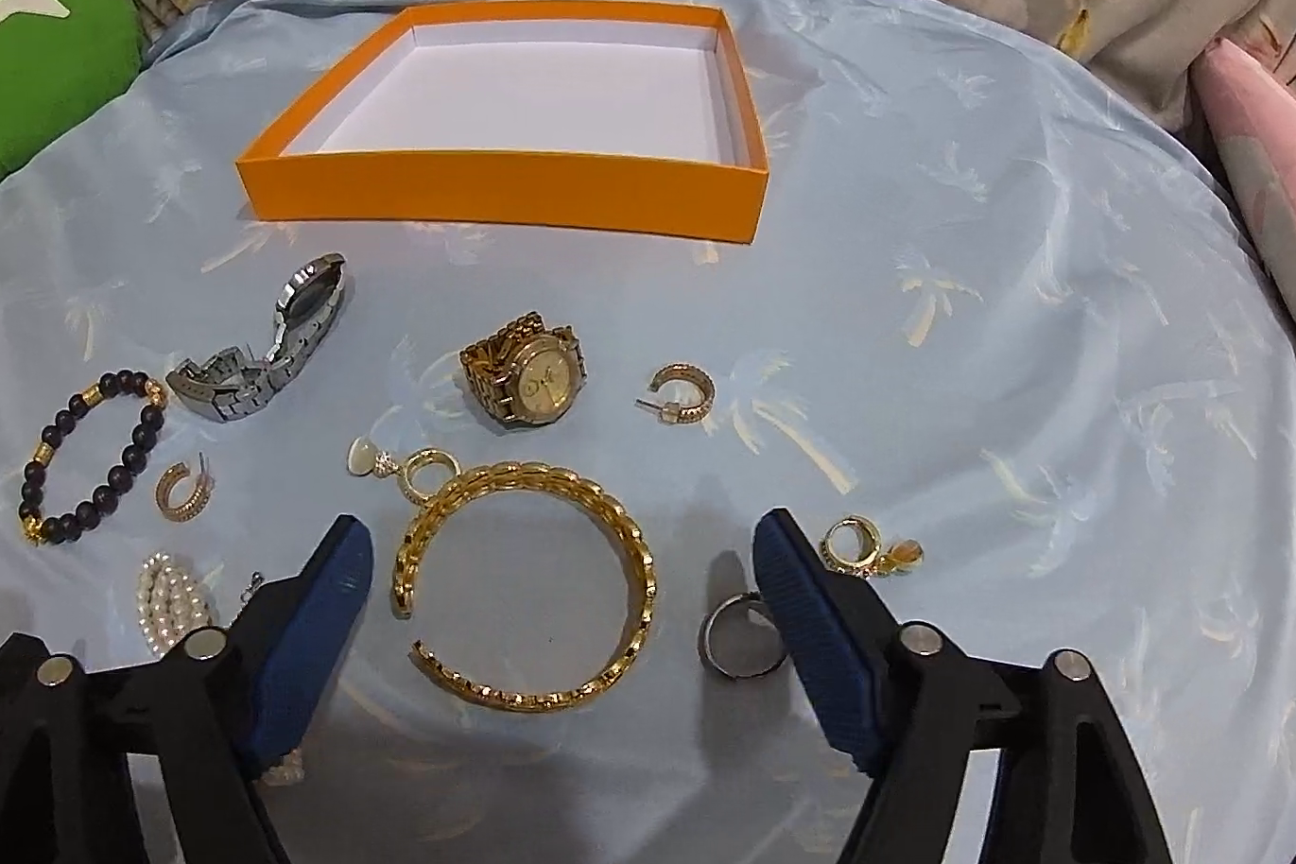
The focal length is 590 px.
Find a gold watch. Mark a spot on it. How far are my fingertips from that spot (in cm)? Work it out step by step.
Where the fingertips would meet: at (570, 534), depth ≈ 12.9 cm
Gold watch: at (527, 373), depth ≈ 14.7 cm
Forward = object depth − fingertip depth = 14.7 − 12.9 = 1.8 cm
Right of the fingertips ≈ -1.1 cm
Down from the fingertips ≈ -3.6 cm
Straight-line distance = √(forward² + right² + down²) = √(1.8² + (-1.1)² + (-3.6)²) = 4.2 cm
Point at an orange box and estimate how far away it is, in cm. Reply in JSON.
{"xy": [559, 113], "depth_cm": 27.2}
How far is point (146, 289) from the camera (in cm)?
20.0
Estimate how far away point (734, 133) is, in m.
0.24
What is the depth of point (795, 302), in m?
0.18
